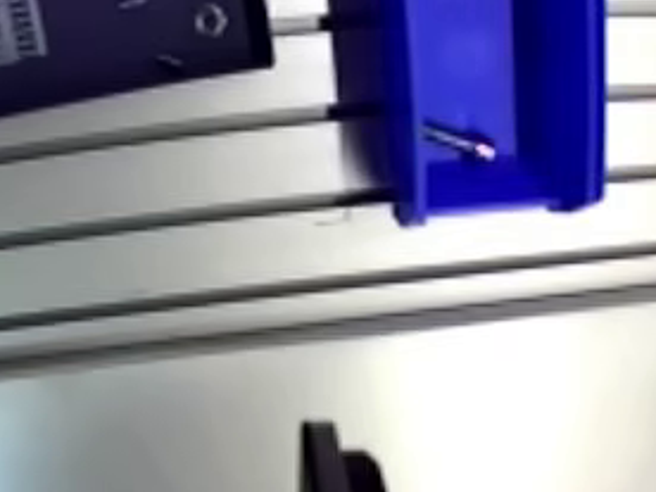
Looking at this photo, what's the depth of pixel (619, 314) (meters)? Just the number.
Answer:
0.552
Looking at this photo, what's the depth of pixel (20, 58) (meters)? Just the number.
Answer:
0.457
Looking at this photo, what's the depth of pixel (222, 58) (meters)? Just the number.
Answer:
0.473
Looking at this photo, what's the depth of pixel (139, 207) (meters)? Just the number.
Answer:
0.500
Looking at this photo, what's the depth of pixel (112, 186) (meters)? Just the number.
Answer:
0.494
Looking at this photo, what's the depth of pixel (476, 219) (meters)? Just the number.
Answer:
0.530
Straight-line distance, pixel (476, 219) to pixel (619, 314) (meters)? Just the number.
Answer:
0.114
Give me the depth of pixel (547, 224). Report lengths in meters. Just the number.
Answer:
0.538
